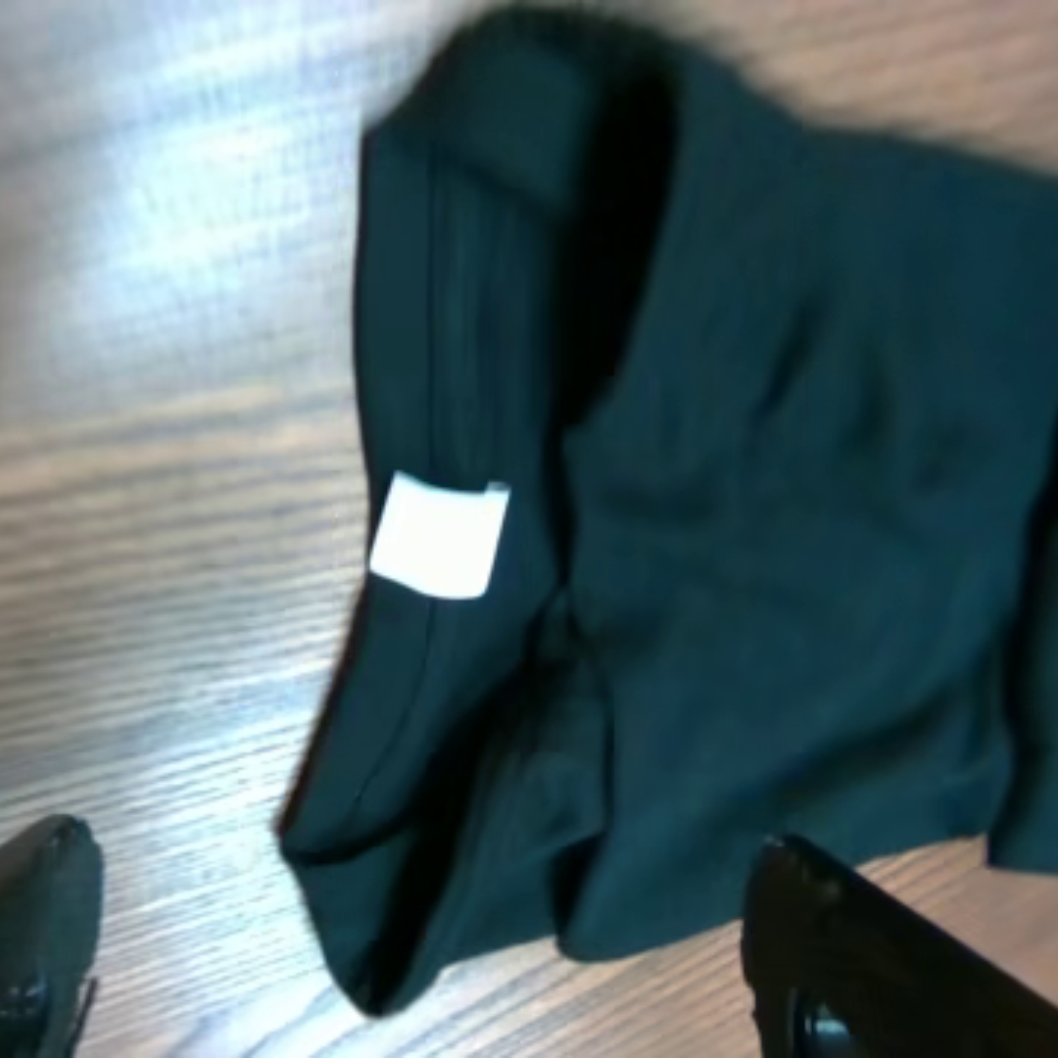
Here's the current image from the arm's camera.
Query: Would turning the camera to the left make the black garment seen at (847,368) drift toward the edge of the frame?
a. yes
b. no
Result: a
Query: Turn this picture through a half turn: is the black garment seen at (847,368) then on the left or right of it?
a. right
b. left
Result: b
